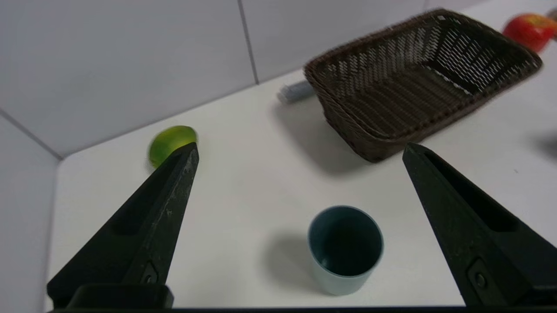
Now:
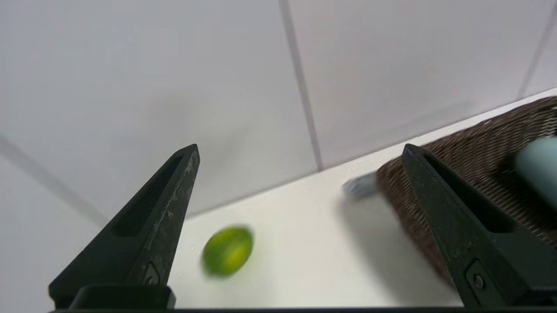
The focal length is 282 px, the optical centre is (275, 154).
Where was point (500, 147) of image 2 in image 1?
[403, 53]
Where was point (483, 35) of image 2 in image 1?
out of view
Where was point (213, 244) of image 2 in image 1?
[158, 141]
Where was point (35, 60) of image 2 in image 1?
out of view
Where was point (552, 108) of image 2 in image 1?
[439, 18]
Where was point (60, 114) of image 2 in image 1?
out of view
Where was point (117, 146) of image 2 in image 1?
[41, 40]
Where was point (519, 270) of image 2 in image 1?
on the gripper
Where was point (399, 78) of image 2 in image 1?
out of view
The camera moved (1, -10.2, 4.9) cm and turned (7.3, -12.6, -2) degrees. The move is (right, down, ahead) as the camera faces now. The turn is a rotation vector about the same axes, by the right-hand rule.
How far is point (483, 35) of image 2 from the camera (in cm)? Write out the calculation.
In image 1: out of view, so can't triangulate
Depth by eye: about 42.6 cm
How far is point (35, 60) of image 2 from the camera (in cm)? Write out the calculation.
In image 1: out of view, so can't triangulate
Depth by eye: about 31.2 cm
